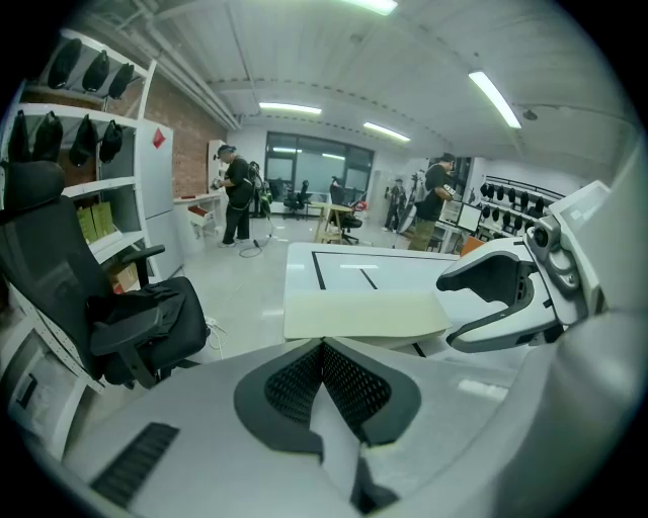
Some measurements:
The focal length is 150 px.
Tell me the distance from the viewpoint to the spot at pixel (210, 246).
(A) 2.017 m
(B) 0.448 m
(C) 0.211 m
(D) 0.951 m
A
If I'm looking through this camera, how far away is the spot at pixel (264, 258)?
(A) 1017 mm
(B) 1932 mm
B
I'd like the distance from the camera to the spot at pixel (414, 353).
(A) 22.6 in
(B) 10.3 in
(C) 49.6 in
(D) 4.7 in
D
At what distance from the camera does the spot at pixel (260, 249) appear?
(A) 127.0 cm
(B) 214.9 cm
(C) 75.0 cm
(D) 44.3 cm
B
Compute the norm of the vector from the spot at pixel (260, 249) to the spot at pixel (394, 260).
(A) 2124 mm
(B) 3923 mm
A
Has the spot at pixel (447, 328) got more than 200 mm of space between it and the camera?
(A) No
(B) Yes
A
